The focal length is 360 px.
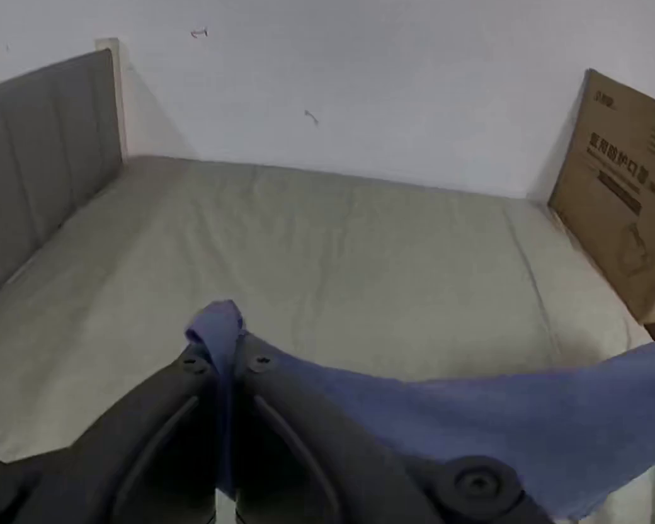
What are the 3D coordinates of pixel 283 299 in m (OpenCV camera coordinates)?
(-0.077, 0.067, 0.639)

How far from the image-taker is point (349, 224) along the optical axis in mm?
869

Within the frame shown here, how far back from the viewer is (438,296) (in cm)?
71.9

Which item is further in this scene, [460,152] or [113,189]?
[460,152]

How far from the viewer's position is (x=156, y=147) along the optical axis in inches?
39.23

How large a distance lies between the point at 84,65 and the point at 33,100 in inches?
8.59

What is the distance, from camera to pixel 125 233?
2.247 feet

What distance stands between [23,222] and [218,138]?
632 mm

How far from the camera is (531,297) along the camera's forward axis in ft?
2.511

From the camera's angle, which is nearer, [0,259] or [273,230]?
[0,259]

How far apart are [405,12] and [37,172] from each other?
1.000 meters

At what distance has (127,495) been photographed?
49 millimetres

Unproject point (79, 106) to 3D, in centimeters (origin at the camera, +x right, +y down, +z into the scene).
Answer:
(-57.2, -35.9, 63.9)

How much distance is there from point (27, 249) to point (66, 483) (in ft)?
2.463

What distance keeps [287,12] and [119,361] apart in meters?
0.902

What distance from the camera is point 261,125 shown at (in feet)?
3.228

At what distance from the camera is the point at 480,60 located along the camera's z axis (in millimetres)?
902

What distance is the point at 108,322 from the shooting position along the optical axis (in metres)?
0.507

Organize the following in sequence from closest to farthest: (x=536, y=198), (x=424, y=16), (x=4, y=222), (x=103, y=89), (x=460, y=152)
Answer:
(x=4, y=222) < (x=103, y=89) < (x=424, y=16) < (x=460, y=152) < (x=536, y=198)

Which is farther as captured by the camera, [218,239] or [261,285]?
[218,239]

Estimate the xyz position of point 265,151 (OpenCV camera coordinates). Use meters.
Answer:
(-0.182, -0.334, 1.038)

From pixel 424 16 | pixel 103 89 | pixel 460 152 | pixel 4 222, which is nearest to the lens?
pixel 4 222

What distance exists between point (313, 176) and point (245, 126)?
254 mm
